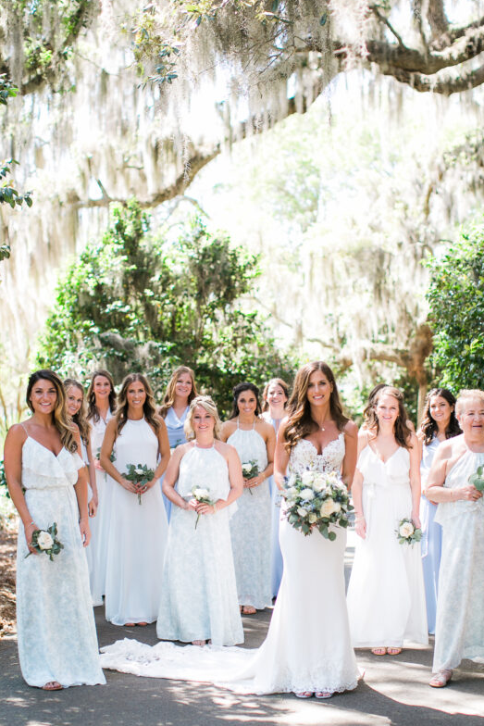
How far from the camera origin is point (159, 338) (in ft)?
48.6

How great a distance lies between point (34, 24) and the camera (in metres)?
11.7

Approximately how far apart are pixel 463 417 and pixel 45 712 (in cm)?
318

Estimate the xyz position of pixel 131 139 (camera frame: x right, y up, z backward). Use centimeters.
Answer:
(-188, 382, -1613)

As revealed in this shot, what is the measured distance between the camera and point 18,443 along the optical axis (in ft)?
20.3

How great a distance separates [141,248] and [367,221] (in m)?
7.07

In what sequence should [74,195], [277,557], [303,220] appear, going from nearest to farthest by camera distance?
[277,557] → [74,195] → [303,220]

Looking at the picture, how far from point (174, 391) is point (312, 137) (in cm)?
2598

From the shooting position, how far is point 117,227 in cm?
1470

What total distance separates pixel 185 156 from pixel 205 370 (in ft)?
17.8

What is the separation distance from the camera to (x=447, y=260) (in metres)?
11.1

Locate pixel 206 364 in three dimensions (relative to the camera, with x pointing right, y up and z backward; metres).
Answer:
(-0.57, -0.02, -15.15)

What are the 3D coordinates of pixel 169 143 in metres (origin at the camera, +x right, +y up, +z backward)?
(-1.20, 3.66, -15.73)

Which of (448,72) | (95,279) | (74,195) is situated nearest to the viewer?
(448,72)

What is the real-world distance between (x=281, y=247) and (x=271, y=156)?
14.9 feet

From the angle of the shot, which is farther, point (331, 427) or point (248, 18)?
point (248, 18)

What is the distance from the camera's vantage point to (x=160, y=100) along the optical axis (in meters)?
9.64

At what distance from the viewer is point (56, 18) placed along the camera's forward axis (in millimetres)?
11734

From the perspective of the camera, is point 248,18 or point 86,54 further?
point 86,54

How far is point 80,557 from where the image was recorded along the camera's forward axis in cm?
626

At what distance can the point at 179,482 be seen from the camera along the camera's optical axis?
7.54 meters

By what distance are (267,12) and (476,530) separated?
5.37m
